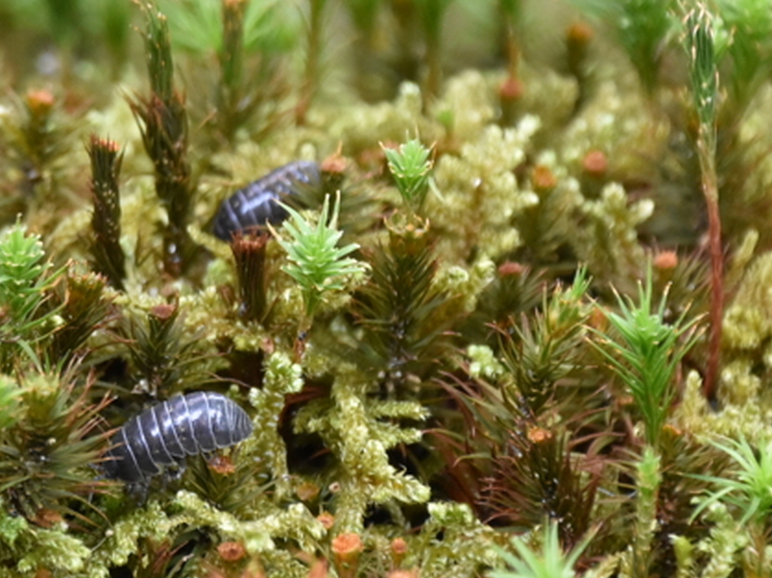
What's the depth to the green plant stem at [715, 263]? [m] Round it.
~0.11m.
